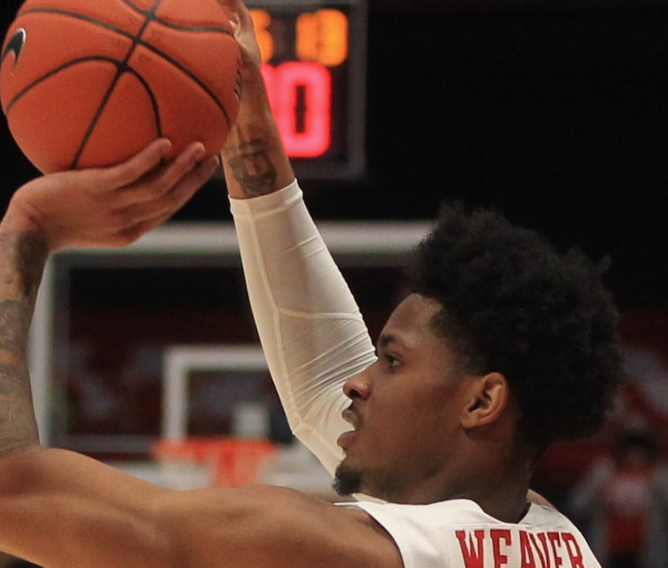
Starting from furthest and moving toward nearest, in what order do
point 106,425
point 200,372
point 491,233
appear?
point 106,425, point 200,372, point 491,233

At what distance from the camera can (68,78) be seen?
5.27 m

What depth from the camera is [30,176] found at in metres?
34.7

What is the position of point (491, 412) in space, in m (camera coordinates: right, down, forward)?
(0.21, 0.17, 5.23)

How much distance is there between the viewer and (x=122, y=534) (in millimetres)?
4626

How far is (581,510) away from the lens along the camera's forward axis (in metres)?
21.3

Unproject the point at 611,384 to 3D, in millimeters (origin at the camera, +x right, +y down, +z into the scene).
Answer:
(376, 137, 5422)

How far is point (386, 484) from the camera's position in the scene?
5335mm

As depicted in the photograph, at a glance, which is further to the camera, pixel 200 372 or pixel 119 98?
pixel 200 372

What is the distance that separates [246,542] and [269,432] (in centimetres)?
1404

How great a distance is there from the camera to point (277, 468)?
18374mm

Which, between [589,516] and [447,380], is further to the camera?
[589,516]

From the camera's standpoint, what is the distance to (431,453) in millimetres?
5294

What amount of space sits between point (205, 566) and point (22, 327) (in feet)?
1.24

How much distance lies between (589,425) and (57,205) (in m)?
0.95

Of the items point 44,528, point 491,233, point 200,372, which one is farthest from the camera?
point 200,372

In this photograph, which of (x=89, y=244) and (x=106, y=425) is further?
(x=106, y=425)

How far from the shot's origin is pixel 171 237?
17.1 m

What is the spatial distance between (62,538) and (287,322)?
5.51 ft

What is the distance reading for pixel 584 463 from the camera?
24940mm

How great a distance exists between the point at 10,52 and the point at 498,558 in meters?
1.04

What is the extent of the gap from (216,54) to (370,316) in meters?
20.4

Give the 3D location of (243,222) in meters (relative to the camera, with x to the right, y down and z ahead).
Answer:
(-0.14, -0.10, 6.23)
